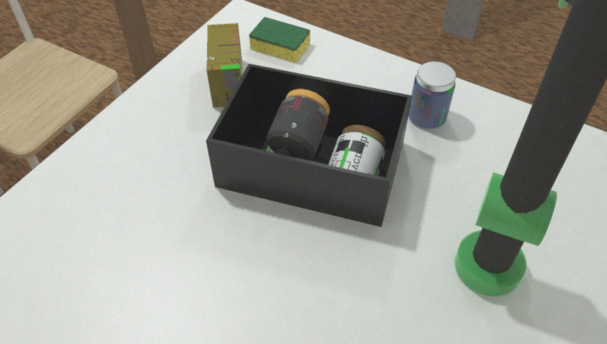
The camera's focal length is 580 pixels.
Out of the box at (223, 61) and point (451, 246), which one is the farther away?
[1] the box at (223, 61)
[2] point (451, 246)
-> [1]
Depth ordering question: point (255, 133) in front of point (157, 28) relative to the camera?
[1] No
[2] Yes
-> [2]
Estimate depth: the jar at (298, 125).
[1] 91 cm
[2] 160 cm
[3] 52 cm
-> [1]
Guess how far point (267, 183) is from the lens.
[1] 32 cm
[2] 67 cm
[3] 97 cm
[4] 47 cm
-> [3]
Could you work out the distance between point (230, 41) and the box at (223, 61)?
[1] 6 cm
[2] 9 cm
-> [1]
How far does the sponge at (280, 39) lie from the point of view of this shot?
[1] 123 cm
[2] 253 cm
-> [1]
Estimate the distance from the camera to point (230, 41).
[1] 113 cm
[2] 197 cm
[3] 65 cm
-> [1]
